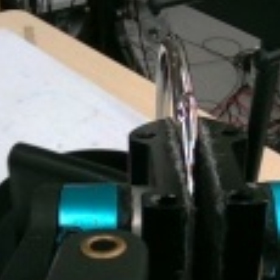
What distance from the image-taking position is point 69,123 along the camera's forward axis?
513 mm

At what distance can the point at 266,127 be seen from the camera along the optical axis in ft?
0.944

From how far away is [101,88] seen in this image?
569 millimetres

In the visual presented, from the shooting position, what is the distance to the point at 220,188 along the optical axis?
90 millimetres

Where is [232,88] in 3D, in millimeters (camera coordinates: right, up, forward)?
(342, 184, 1983)

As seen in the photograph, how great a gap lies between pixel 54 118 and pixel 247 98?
144.7 cm

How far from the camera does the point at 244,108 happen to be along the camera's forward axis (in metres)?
1.833

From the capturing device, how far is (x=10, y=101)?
0.547m

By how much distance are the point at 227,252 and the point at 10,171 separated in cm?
24.3

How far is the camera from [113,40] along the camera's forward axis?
1554 mm

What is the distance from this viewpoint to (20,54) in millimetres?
639

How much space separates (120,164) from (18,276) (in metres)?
0.334

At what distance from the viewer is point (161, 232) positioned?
3.42 inches

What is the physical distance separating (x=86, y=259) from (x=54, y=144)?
0.415 meters

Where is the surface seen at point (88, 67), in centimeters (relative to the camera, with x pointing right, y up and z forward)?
(-6.1, 8.5, 64.3)

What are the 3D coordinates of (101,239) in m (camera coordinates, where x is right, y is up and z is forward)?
(-0.006, -0.015, 0.077)
